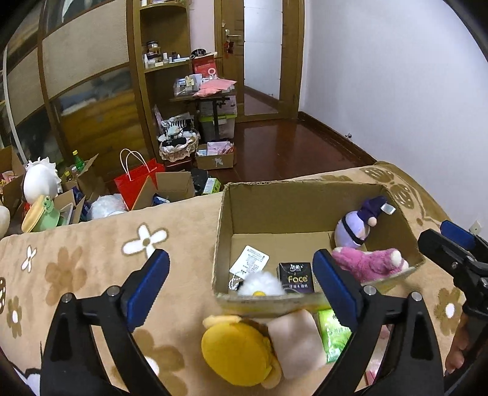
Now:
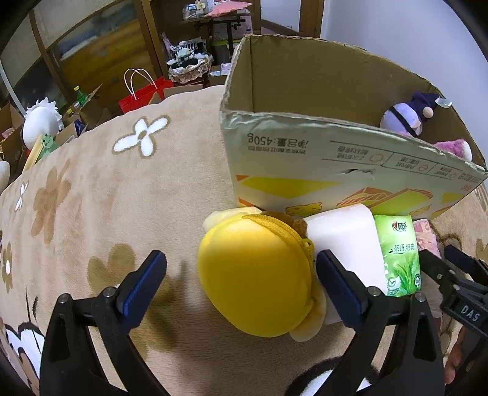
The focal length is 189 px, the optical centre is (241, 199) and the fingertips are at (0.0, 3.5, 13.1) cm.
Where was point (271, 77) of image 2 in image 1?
[245, 213]
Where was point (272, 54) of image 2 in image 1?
[247, 198]
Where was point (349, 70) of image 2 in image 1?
[308, 199]
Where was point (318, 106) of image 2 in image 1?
[284, 226]
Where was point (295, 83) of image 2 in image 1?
[265, 214]
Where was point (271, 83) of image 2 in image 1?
[245, 216]
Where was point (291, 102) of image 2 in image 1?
[262, 226]
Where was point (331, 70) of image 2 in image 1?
[293, 201]
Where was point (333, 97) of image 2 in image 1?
[295, 218]
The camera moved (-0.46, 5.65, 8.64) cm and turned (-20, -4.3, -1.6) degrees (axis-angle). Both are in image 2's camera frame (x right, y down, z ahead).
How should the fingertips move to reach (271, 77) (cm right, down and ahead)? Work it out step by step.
In image 1: (245, 213)
Lens distortion: too large to triangulate
Depth ≈ 16.8 cm
Right of the camera ≈ 3.2 cm
Down from the camera ≈ -13.0 cm
From the fingertips = (right, down, depth) - fingertips = (3.2, -13.0, 16.8) - (0.0, 3.5, 13.1) = (3.2, -16.5, 3.7) cm
Between the fingers? no
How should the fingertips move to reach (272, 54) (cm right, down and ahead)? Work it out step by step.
In image 1: (247, 198)
Lens distortion: too large to triangulate
Depth ≈ 14.4 cm
Right of the camera ≈ 3.1 cm
Down from the camera ≈ -14.3 cm
From the fingertips = (right, down, depth) - fingertips = (3.1, -14.3, 14.4) - (0.0, 3.5, 13.1) = (3.1, -17.8, 1.3) cm
Between the fingers? no
